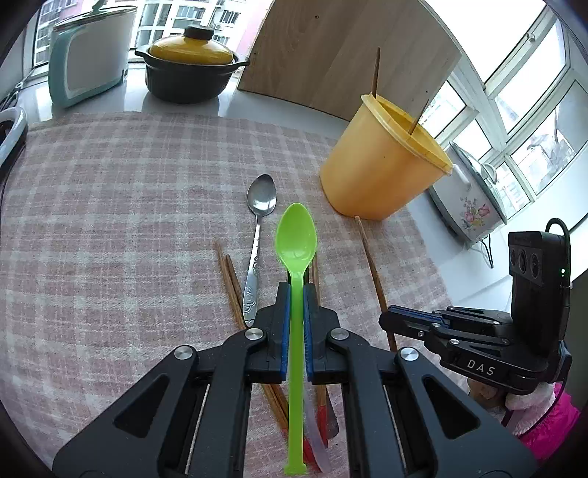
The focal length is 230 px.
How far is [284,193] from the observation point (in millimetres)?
274

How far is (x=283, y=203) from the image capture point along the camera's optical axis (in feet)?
0.869

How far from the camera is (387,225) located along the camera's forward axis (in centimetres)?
34.2

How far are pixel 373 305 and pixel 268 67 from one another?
0.454m

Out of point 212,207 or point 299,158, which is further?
point 299,158

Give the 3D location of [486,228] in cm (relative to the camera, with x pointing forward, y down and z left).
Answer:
(41.8, -0.9, -48.1)

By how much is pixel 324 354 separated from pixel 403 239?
323 millimetres

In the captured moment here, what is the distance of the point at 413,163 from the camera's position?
20.9 centimetres

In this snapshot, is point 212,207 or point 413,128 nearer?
point 212,207

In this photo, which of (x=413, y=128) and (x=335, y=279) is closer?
(x=335, y=279)

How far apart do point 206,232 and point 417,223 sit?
1.276ft

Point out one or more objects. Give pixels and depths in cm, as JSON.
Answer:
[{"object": "green spoon", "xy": [296, 243], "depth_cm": 13.7}, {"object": "cloth", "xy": [110, 221], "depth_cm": 15.7}]

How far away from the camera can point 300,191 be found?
289 mm

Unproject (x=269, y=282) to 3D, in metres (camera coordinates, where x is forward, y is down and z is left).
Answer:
(0.204, 0.046, 0.023)

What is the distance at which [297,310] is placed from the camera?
11.2 centimetres

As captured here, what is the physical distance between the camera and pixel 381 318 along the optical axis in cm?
16.7

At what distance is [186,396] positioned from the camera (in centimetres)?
4.9

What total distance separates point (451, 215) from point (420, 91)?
14.81 inches
